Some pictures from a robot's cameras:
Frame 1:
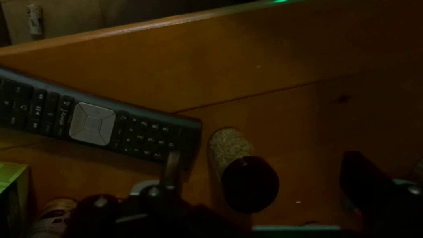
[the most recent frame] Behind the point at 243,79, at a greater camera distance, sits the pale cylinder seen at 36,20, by 729mm.
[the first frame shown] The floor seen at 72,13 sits 1067mm from the camera.
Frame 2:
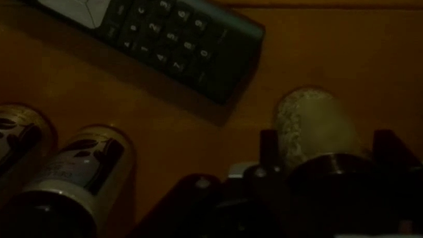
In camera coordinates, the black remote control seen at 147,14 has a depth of 211mm.
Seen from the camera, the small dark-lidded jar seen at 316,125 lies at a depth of 165mm.
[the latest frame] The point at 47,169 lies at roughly 211mm from the camera.
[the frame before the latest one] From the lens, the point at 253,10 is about 283mm away.
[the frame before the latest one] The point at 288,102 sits 315mm from the camera.
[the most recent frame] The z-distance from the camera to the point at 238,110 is 255mm.
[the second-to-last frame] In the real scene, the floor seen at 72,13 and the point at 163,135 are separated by 992mm, point to point.
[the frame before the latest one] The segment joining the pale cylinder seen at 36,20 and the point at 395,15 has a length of 1100mm.
